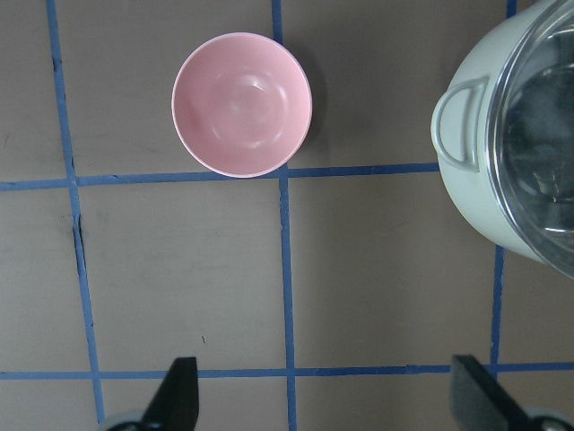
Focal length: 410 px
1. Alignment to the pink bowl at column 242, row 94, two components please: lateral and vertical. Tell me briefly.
Roughly 6.2 cm left and 15.6 cm up.
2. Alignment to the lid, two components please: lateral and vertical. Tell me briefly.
Roughly 22.7 cm right and 12.0 cm up.
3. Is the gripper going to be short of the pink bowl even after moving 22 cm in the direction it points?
yes
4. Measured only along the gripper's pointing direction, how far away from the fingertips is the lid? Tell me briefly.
Estimated 26.2 cm.
